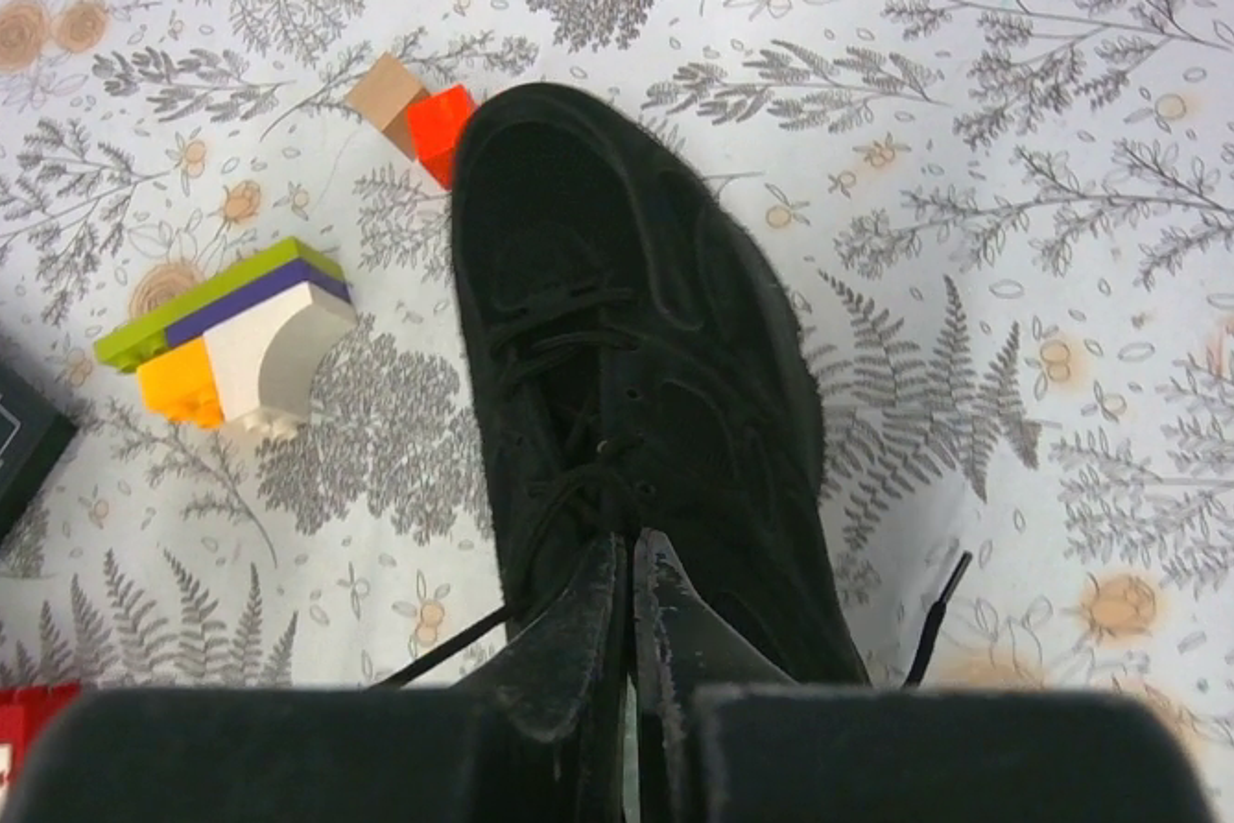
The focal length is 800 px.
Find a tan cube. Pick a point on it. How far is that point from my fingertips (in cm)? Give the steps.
Where the fingertips would meet: pixel (632, 550), depth ≈ 14.9 cm
Tan cube: pixel (386, 91), depth ≈ 30.9 cm
Ahead = object depth - fingertip depth = 30.9 - 14.9 = 16.0 cm
Right of the fingertips ≈ -9.7 cm
Down from the fingertips ≈ -15.9 cm
Straight-line distance = √(ahead² + right² + down²) = √(16.0² + (-9.7)² + (-15.9)²) = 24.6 cm
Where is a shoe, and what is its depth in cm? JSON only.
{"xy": [642, 382], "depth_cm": 17.8}
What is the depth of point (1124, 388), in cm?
25.9
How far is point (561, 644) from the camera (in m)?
0.09
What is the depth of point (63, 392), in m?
0.36
